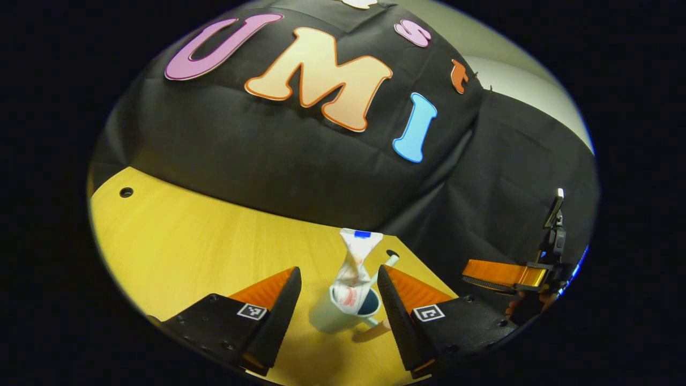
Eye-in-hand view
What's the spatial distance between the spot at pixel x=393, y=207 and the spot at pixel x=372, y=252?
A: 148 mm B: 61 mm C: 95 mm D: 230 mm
D
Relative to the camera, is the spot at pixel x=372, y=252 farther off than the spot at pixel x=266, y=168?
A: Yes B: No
A
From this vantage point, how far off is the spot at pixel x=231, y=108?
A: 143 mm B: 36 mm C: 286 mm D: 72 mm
C
